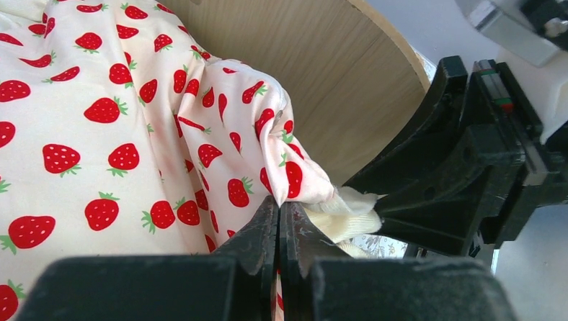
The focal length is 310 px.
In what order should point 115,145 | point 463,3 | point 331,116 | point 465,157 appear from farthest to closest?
point 331,116
point 115,145
point 465,157
point 463,3

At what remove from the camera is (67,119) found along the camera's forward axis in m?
0.17

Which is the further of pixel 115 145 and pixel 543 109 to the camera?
pixel 115 145

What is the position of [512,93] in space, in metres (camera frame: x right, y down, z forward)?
(0.107, -0.031, 0.143)

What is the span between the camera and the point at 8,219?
146 millimetres

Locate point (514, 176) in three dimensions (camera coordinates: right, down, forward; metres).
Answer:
(0.102, 0.007, 0.134)

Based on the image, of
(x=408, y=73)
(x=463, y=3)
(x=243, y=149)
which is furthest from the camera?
(x=408, y=73)

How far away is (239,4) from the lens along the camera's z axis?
25.7cm

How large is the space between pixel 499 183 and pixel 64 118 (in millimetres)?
228

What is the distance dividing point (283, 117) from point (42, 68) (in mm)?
156

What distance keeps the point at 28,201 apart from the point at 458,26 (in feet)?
2.48

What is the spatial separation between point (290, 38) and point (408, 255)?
0.36 metres

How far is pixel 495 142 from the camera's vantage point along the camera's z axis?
130 mm

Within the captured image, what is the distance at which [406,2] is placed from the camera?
25.81 inches

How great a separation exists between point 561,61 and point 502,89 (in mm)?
31

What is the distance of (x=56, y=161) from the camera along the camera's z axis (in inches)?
6.49

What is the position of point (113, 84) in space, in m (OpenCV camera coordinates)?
(-0.108, -0.048, 0.198)

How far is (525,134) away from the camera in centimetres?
13.4

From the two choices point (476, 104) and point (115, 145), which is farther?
point (115, 145)

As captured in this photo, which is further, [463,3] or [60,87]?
[60,87]

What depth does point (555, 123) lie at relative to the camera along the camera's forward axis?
127 millimetres

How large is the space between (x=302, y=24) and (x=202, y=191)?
0.15 meters

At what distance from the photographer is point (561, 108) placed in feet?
0.40
